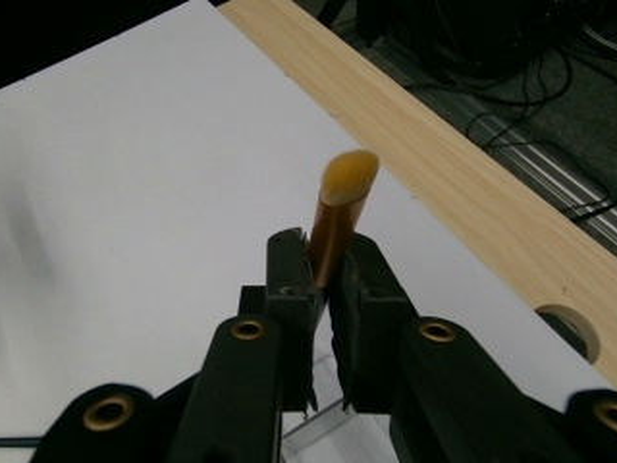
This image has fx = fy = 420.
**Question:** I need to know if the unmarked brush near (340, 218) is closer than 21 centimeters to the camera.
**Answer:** Yes.

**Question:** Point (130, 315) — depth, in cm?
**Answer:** 32.3

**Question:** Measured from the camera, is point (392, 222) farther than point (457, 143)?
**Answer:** No.

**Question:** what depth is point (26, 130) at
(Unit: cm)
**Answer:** 43.9

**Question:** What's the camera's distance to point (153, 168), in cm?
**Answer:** 39.9

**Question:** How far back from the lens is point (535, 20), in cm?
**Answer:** 133.3

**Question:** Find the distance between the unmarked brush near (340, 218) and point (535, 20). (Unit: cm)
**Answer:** 156.0

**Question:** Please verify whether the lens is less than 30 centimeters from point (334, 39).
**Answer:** No.

